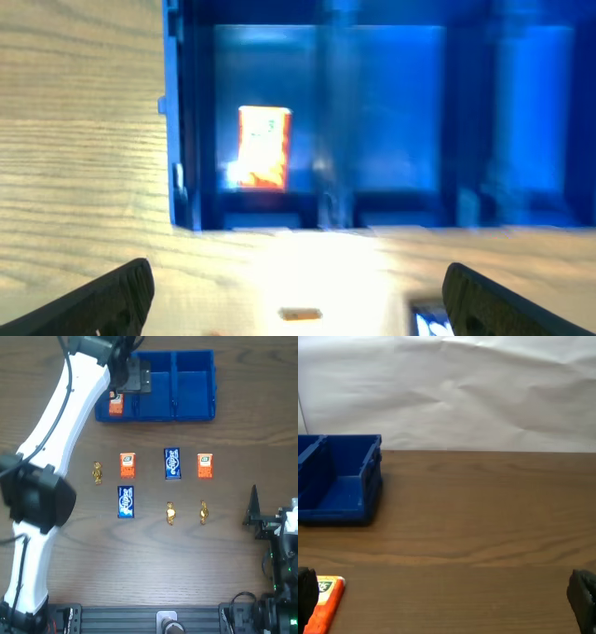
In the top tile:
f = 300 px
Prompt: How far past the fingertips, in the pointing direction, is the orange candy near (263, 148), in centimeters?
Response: I'd say 11.8cm.

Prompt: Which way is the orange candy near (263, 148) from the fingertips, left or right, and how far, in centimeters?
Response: About 2.7cm to the left, I think.

